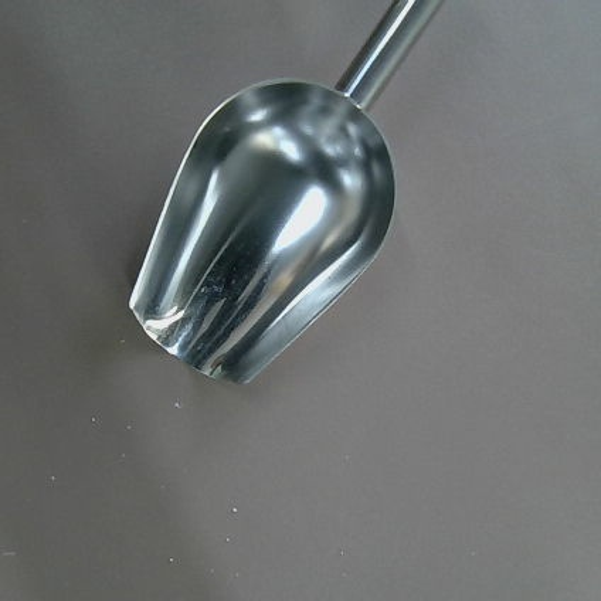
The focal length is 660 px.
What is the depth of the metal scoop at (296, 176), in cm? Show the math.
Physical size ≈ 9.4 cm
Endpoints: (195, 136), (391, 215)
Size in pixels = √((391 − 195)² + (215 − 136)²) = 211 px
Depth = focal length × physical size ÷ size in pixels = 660 × 9.4 ÷ 211 = 29.4 cm
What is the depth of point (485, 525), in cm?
34.6
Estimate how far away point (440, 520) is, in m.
0.35
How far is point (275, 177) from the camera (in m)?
0.30
